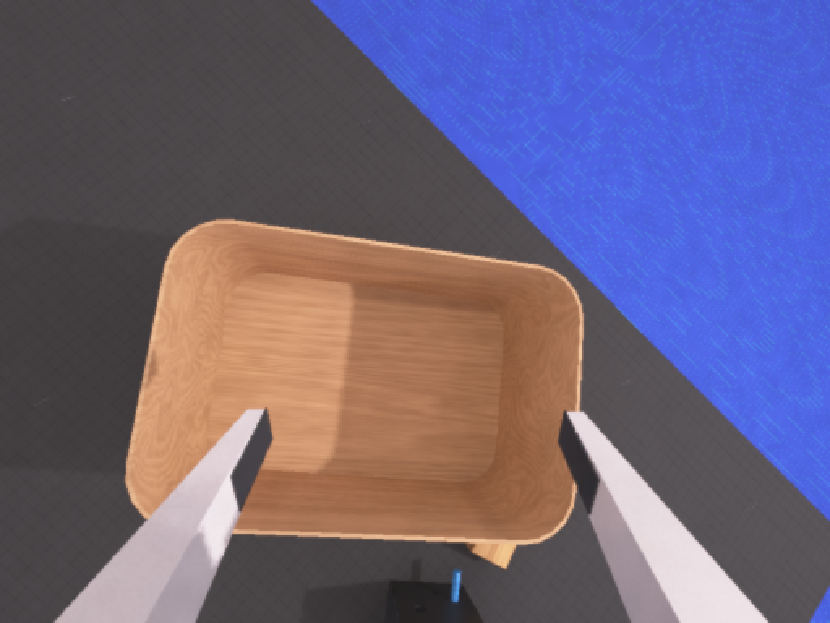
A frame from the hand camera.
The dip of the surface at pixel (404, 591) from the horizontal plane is 90°.
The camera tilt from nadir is 13°.
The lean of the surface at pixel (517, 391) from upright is 0°.
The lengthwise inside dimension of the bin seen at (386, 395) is 25 cm.
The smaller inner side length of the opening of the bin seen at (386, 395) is 16 cm.
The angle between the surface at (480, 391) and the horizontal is 0°.
